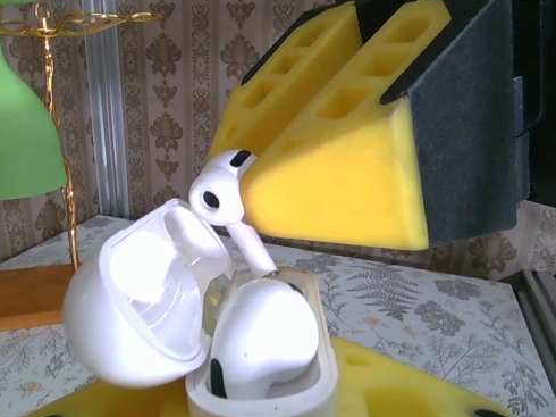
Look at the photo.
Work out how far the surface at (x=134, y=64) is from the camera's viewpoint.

Approximately 772 mm

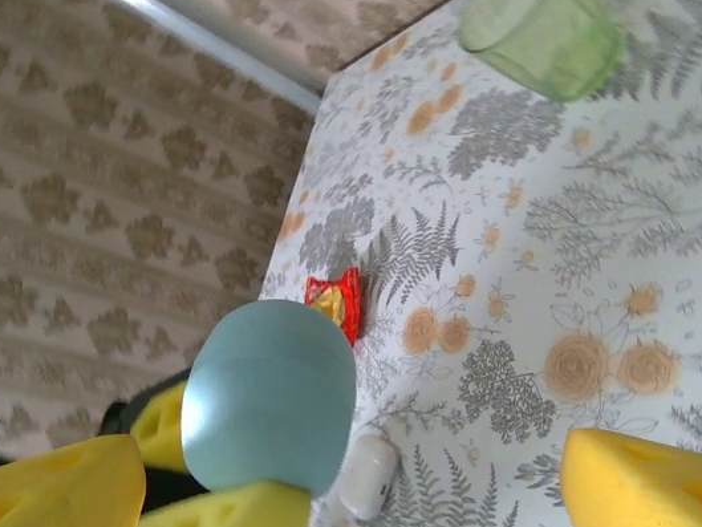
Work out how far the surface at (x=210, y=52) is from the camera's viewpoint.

Approximately 794 mm

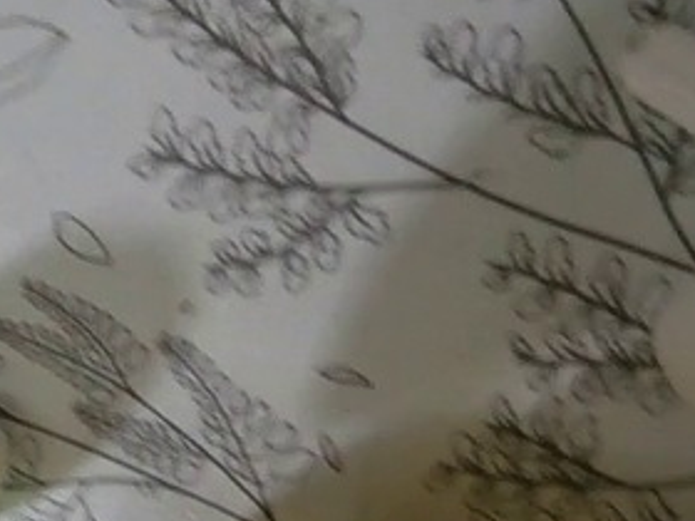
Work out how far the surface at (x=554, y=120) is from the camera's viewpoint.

Approximately 85 mm

